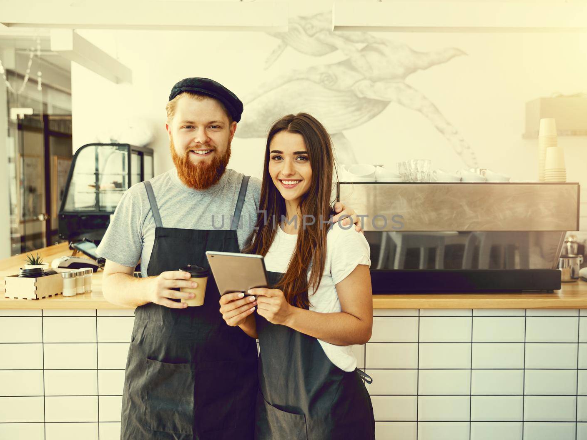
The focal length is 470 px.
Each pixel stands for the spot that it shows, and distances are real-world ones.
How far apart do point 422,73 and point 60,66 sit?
14.5 feet

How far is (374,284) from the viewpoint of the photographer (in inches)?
82.1

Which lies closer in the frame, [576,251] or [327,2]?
[576,251]

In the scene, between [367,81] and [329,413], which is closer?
[329,413]

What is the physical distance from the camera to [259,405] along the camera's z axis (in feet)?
4.75

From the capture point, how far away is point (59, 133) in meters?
6.18

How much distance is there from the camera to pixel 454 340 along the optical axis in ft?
6.73

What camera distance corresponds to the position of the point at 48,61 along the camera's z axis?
18.2 ft

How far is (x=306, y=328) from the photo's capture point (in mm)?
1259

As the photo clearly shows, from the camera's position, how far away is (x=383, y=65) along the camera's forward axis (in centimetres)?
375

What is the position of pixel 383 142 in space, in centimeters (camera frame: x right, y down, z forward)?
(74, -64, 381)

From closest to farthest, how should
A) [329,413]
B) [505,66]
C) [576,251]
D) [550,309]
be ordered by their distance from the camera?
[329,413]
[550,309]
[576,251]
[505,66]

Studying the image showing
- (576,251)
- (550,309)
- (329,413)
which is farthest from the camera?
(576,251)

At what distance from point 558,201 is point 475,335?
2.34 ft

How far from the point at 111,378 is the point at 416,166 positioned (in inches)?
65.2

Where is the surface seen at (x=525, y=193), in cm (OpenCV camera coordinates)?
(105, -12, 207)

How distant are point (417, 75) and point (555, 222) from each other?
6.76ft

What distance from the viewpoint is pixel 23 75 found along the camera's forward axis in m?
5.45

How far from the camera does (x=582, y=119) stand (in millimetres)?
3496

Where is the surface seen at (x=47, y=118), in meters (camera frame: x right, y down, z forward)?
(-3.04, -1.26, 5.84)

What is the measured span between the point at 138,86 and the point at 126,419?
3036 mm

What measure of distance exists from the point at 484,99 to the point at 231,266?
329 cm
